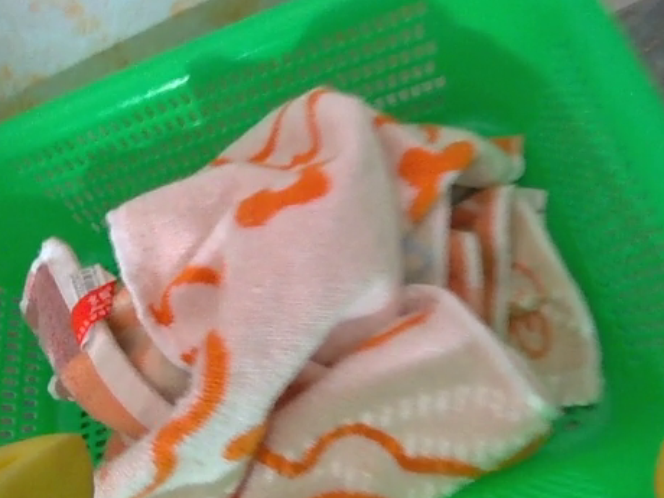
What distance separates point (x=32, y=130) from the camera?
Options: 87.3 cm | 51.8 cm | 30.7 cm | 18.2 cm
30.7 cm
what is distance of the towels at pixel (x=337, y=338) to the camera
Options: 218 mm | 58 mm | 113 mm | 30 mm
218 mm
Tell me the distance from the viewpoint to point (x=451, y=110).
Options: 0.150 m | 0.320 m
0.320 m
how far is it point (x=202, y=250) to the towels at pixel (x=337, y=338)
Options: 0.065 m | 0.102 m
0.065 m
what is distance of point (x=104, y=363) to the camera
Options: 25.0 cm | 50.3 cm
25.0 cm
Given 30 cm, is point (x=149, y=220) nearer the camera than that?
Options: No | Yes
Yes
